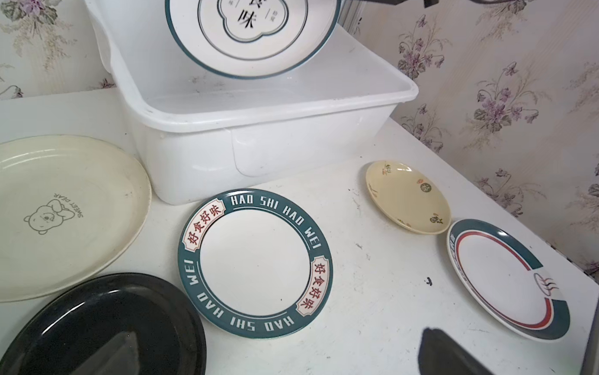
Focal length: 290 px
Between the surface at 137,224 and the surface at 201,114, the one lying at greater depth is the surface at 137,224.
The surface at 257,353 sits 29 cm from the camera.
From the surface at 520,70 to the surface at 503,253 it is 34 cm.
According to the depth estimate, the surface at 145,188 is 34 cm from the camera.
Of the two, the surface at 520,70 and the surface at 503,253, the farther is the surface at 520,70.
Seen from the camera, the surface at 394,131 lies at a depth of 67 cm.
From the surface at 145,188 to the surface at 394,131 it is 53 cm.
